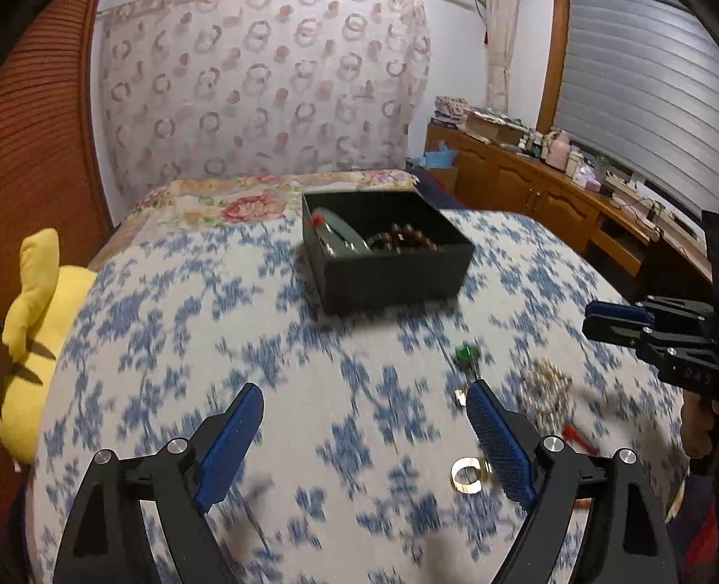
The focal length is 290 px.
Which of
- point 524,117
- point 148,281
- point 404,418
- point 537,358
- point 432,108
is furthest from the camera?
point 432,108

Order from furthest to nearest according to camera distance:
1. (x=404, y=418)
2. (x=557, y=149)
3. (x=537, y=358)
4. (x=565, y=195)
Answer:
1. (x=557, y=149)
2. (x=565, y=195)
3. (x=537, y=358)
4. (x=404, y=418)

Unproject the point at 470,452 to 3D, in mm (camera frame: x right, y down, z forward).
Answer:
(68, 98, 152)

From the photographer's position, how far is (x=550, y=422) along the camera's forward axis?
163 millimetres

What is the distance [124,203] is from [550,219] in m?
2.70

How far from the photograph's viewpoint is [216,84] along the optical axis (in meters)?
1.36

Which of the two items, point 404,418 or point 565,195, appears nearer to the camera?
point 404,418

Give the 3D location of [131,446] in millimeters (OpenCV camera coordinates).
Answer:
(-149, 97, 126)

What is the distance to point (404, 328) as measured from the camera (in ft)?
0.76

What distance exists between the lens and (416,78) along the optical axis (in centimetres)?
170.3

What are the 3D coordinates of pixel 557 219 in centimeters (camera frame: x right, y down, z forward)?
(97.5, -37.3, 118.3)

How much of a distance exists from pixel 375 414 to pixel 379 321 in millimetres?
82

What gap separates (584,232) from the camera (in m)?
1.05

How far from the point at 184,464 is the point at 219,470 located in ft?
0.04

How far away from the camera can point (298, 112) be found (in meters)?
1.68

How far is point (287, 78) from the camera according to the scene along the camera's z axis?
4.937ft

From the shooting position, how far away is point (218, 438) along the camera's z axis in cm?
7.3

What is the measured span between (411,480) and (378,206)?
10.55 inches

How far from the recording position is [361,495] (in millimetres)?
130

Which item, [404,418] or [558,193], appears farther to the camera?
[558,193]

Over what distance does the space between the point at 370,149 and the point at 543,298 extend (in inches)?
79.83

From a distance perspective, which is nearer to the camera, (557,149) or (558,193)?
(558,193)

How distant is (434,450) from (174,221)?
1085mm
